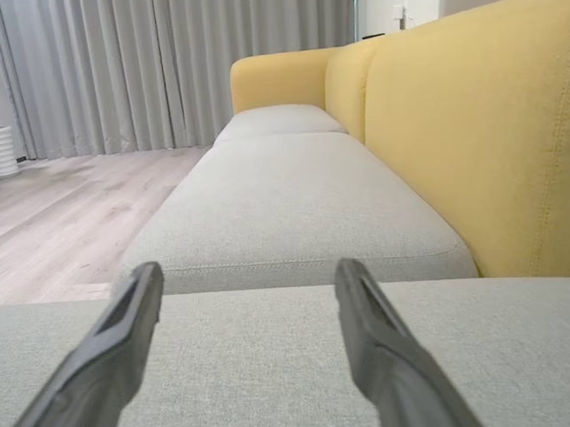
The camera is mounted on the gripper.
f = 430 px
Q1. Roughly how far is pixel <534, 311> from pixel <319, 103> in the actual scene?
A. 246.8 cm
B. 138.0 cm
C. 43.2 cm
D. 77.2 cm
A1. A

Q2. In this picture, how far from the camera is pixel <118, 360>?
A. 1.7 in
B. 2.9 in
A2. B

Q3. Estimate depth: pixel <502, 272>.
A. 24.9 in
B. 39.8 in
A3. A

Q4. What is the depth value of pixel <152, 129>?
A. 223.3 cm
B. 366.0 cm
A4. B

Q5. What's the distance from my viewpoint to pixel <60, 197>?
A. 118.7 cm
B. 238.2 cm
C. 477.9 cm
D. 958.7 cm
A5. B

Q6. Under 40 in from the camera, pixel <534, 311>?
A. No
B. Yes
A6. B

